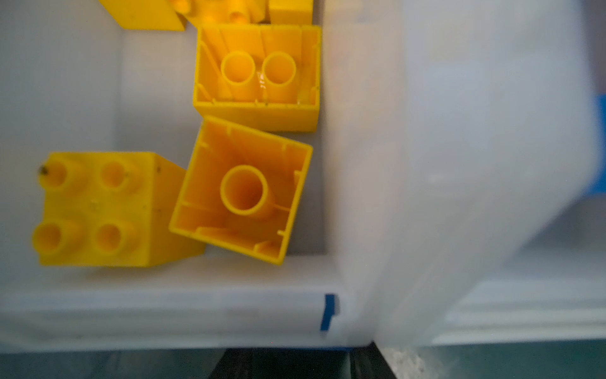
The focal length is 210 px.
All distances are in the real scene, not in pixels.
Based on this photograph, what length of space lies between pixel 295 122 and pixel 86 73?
89mm

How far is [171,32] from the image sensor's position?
10.7 cm

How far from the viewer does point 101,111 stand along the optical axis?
95mm

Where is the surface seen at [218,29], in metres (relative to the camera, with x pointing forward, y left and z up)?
(0.085, 0.033, 0.065)

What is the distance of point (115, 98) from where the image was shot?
0.332 ft

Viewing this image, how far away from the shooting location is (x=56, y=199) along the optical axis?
60 mm

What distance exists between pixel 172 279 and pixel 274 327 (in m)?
0.034

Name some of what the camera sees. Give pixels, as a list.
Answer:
- white bin (361, 163)

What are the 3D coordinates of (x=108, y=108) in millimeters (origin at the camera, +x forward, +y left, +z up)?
(98, 88, 41)

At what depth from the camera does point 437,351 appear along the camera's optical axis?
97mm

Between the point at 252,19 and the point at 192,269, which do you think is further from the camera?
the point at 252,19

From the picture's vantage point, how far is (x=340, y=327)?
0.059 meters

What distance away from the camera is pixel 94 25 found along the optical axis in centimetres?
9.3

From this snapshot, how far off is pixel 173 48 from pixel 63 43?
0.132 ft

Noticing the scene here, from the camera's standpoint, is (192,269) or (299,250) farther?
(299,250)

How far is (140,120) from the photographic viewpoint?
0.103 m

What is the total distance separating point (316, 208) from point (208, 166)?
0.050 metres
